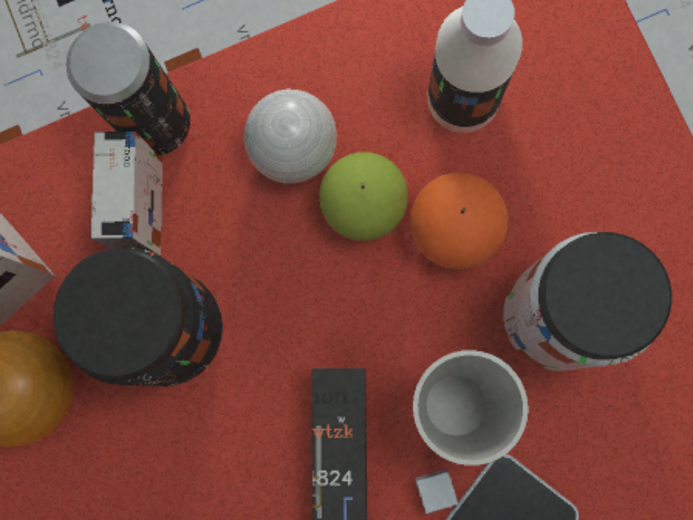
<question>Distance of the box at 339,506 from camera < 120 cm?</question>
<answer>Yep</answer>
<question>Distance of the surface at 559,366 from camera < 32 cm?</question>
<answer>Nope</answer>
<question>Distance of the jar at 588,302 from camera < 27 cm?</question>
<answer>Nope</answer>
<question>Distance of the surface at 98,47 from camera < 90 cm?</question>
<answer>Yep</answer>
<question>Distance of the surface at 271,282 from camera < 85 cm?</question>
<answer>Yep</answer>
